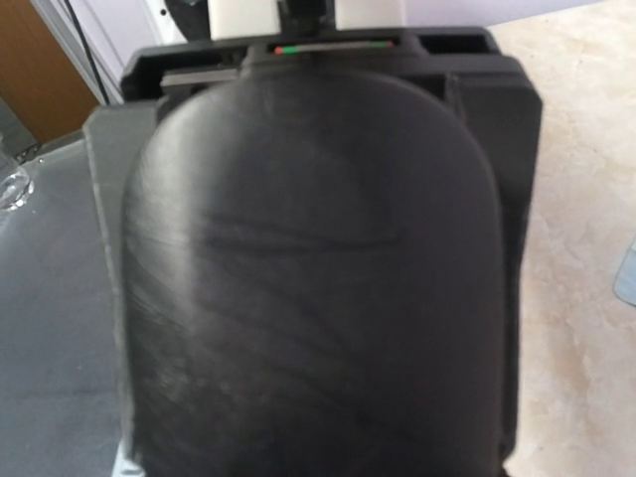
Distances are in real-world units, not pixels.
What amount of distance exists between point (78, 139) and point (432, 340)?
816mm

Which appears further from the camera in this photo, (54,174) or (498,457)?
(54,174)

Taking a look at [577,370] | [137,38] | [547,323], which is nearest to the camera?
[577,370]

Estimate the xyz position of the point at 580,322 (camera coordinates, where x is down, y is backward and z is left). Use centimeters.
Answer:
(5.2, -29.2, -16.7)

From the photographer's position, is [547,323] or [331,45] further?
[547,323]

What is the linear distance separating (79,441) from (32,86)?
1.51m

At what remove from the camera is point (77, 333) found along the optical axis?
45.3 centimetres

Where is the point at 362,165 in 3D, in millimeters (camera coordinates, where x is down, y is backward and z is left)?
(-11, -73, -7)

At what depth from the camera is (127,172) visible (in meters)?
0.10

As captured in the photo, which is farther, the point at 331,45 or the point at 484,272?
the point at 331,45

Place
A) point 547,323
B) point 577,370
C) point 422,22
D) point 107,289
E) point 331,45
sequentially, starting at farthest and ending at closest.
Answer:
point 422,22
point 107,289
point 547,323
point 577,370
point 331,45

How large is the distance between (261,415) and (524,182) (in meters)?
0.07

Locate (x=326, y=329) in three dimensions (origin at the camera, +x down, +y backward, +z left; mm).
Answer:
(12, -69, -2)

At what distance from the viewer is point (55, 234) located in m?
0.59

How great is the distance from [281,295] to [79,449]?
0.38 metres

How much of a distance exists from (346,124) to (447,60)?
48 mm

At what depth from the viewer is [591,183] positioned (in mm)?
358

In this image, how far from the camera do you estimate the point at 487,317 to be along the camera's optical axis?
76 mm

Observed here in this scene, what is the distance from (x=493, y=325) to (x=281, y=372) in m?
0.03

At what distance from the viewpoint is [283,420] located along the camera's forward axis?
0.07m

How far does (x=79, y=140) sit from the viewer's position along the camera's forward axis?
29.98 inches

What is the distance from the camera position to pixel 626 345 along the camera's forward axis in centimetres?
27.1

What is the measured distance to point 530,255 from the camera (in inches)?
13.33
